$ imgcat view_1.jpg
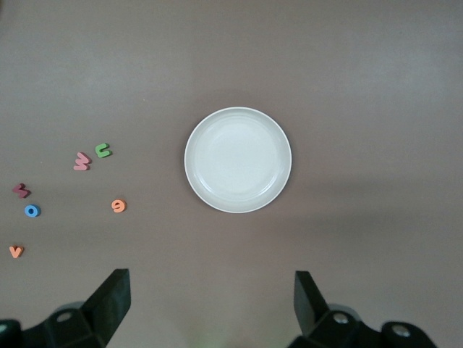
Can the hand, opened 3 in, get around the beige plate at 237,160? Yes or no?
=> No.
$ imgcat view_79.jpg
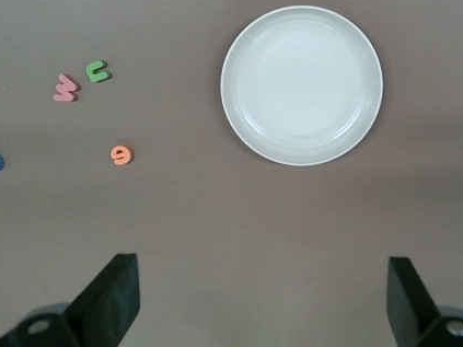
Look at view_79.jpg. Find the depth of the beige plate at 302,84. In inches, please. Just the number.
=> 21.2
